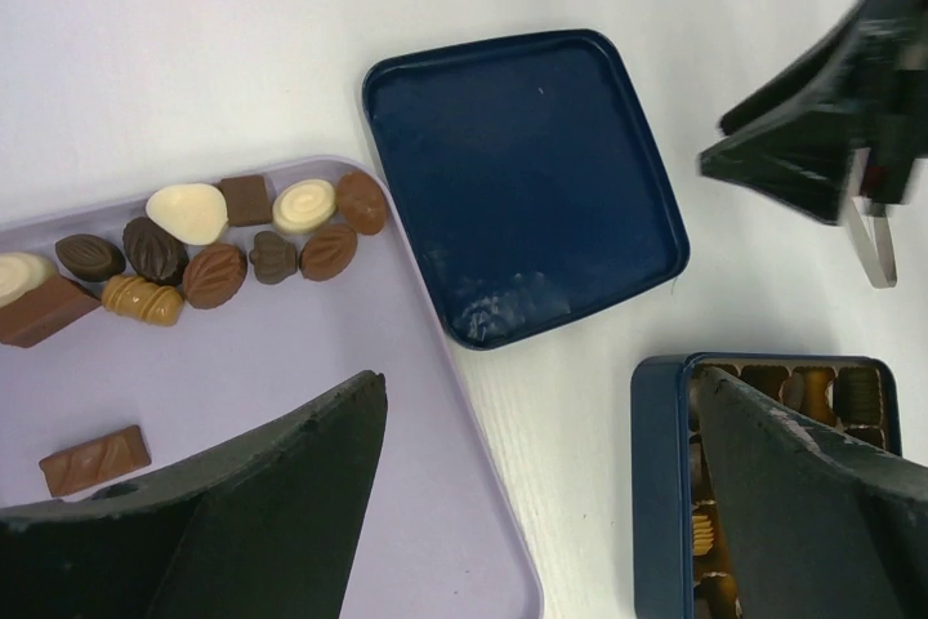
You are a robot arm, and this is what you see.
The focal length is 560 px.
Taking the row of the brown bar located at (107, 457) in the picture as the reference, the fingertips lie above it.
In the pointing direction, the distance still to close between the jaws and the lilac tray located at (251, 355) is 3.5 in.
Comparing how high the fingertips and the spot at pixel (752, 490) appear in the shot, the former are higher.
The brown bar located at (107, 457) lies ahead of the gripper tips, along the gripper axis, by 1.2 in.
